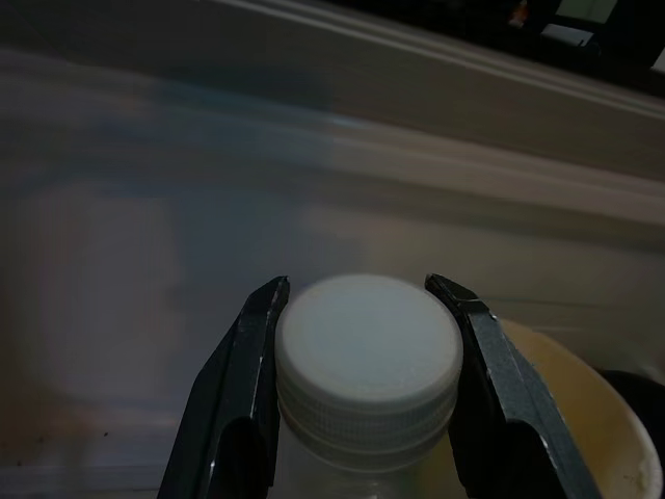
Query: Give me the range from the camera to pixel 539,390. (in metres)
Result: Pixel 539,390 sits 0.068 m from the camera.
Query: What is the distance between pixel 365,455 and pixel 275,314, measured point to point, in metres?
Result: The vector from pixel 365,455 to pixel 275,314 has a length of 0.031 m.
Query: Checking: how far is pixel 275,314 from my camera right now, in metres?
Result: In this image, the depth of pixel 275,314 is roughly 0.085 m.
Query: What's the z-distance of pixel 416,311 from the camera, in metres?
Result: The z-distance from the camera to pixel 416,311 is 0.084 m.
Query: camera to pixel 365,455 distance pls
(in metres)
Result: The scene depth at pixel 365,455 is 0.072 m.
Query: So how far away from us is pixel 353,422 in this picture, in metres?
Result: The picture puts pixel 353,422 at a depth of 0.069 m.
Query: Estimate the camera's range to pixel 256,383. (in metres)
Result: The z-distance from the camera to pixel 256,383 is 0.068 m.
